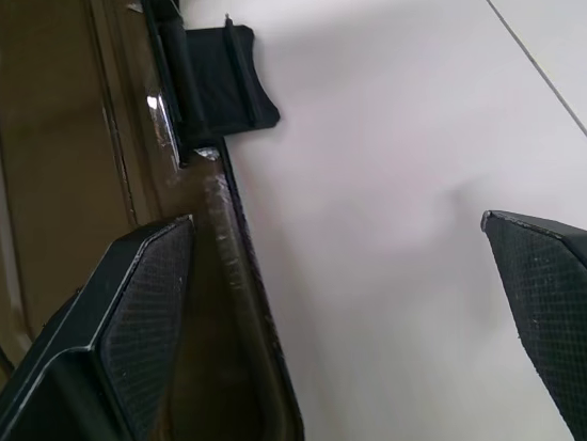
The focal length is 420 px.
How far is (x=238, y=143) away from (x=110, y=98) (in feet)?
0.119

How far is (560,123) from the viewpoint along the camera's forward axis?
0.151 meters

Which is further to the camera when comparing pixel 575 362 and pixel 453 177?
pixel 453 177

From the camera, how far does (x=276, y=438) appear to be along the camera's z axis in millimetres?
93

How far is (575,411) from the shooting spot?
7.1 cm

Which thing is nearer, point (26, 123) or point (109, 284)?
point (109, 284)

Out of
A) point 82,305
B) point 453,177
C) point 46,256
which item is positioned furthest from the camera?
point 453,177

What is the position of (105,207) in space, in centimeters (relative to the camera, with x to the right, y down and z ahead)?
(-4.7, -0.3, 10.2)

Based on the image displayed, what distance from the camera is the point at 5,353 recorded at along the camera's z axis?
0.290ft

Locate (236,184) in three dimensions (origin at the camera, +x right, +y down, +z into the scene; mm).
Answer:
(-15, -10, 111)

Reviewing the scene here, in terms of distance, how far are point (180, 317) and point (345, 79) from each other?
0.091 metres

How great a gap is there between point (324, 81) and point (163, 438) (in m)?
0.108

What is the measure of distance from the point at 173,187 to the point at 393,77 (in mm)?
83

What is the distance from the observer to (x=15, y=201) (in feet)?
0.321

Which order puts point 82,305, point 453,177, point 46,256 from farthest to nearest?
point 453,177, point 46,256, point 82,305

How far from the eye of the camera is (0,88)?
0.105 meters

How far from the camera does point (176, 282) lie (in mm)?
86

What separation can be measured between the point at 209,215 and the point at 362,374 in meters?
0.055

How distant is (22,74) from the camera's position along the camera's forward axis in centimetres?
10.8

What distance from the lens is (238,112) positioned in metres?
0.121

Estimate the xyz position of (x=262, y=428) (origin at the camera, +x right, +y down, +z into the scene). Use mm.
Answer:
(-7, 46, 94)

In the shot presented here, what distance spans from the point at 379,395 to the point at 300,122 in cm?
7.8

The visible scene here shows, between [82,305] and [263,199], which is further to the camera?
[263,199]
